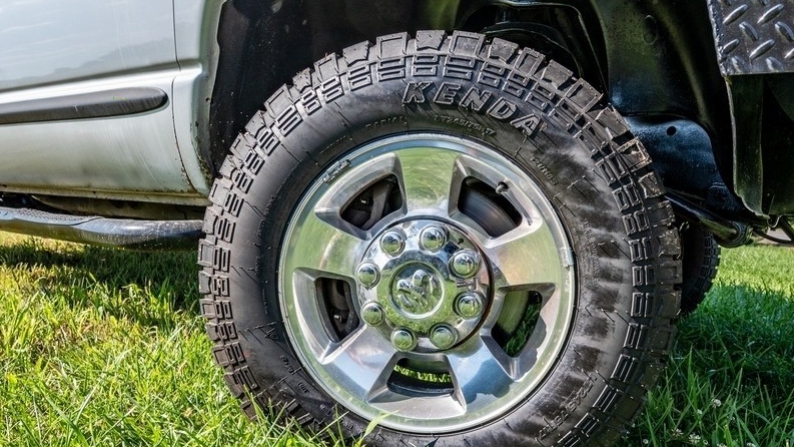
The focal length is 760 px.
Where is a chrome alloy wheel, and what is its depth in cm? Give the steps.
Location: (427, 283)
Endpoints: (348, 155), (505, 412)
Apparent span = sqrt((505 - 348)^2 + (412 - 155)^2) = 301 px
Physical span ≈ 46.8 cm
Distance from the camera = focal length * physical span / apparent span = 760 * 46.8 / 301 = 118.2 cm
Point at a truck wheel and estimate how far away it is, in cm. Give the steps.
Location: (445, 262)
Endpoints: (223, 170), (667, 348)
Apparent span = sqrt((667 - 223)^2 + (348 - 170)^2) = 478 px
Physical span ≈ 73.2 cm
Distance from the camera = focal length * physical span / apparent span = 760 * 73.2 / 478 = 116.4 cm
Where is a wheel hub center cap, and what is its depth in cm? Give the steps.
Location: (423, 285)
Endpoints: (373, 241), (474, 330)
Apparent span = sqrt((474 - 373)^2 + (330 - 241)^2) = 135 px
Physical span ≈ 20.7 cm
Distance from the camera = focal length * physical span / apparent span = 760 * 20.7 / 135 = 116.5 cm
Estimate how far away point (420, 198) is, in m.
1.19
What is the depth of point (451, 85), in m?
1.12
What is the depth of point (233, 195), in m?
1.20
